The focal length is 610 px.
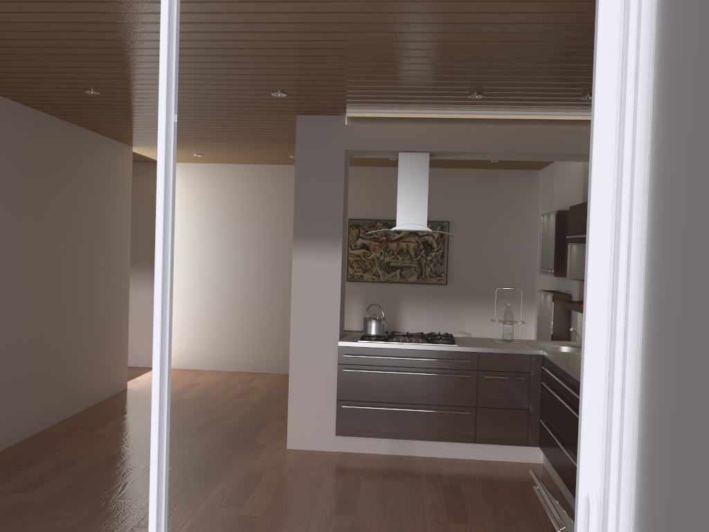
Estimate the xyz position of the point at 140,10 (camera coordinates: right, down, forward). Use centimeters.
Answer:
(-98, -117, 282)

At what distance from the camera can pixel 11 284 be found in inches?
189

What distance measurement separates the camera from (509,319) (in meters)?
5.09

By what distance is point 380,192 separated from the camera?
782 cm

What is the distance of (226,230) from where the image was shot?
7994 millimetres

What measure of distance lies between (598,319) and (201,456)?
3.96 m

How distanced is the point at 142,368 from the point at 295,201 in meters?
4.25

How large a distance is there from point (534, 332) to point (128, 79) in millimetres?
5596

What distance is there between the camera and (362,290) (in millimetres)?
7864

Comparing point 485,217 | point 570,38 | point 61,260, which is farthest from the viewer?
point 485,217

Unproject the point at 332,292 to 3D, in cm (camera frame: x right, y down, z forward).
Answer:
(-18, 21, 494)

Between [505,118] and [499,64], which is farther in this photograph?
[505,118]

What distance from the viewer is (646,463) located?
141cm

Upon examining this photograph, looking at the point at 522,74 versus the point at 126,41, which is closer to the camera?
the point at 126,41

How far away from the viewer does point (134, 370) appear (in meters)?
7.86

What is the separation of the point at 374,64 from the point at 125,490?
314 centimetres

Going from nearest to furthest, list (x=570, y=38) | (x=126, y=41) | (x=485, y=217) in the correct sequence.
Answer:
(x=570, y=38), (x=126, y=41), (x=485, y=217)

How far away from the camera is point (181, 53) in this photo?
3.44 metres

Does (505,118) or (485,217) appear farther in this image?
(485,217)

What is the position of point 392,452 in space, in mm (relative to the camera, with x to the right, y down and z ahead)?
(308, 1497, 4924)

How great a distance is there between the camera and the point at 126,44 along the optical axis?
3.31 m

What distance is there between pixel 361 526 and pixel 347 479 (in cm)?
76

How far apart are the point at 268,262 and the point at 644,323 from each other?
6.79 metres
